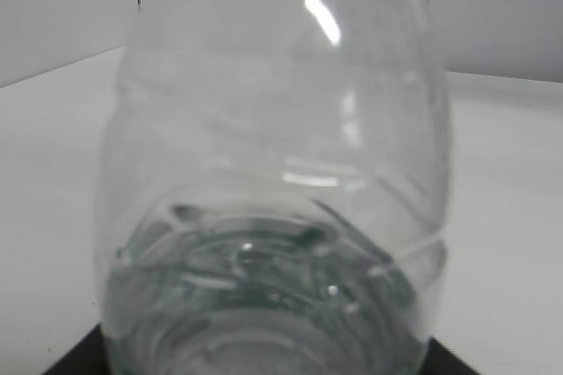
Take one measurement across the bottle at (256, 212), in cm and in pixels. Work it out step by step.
Actual size ≈ 20.0 cm
Edges: (97, 212), (444, 212)
Size in pixels = 444 - 97 = 347 px
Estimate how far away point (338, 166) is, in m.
0.33
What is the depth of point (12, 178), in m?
0.31
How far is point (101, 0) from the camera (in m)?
0.61
